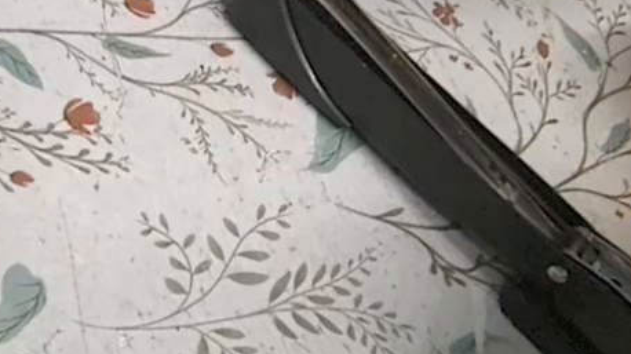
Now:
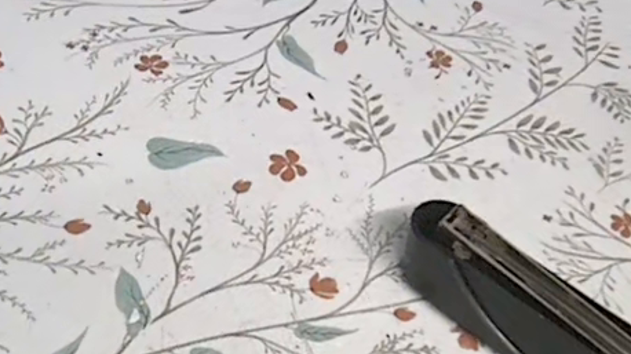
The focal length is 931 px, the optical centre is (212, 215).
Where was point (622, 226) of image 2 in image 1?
[442, 14]
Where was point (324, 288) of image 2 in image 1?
[140, 6]
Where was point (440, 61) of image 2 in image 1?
out of view
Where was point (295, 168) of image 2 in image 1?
out of view
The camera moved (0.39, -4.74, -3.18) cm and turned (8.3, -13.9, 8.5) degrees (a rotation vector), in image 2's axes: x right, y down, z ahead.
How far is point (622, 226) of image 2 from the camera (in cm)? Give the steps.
In image 1: (442, 14)
Lens distortion: small, but non-square pixels can throw off triangulation
Depth by eye ≈ 38.7 cm
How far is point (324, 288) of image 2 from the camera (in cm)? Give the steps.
In image 1: (140, 6)
Lens distortion: small, but non-square pixels can throw off triangulation
Depth by eye ≈ 35.2 cm
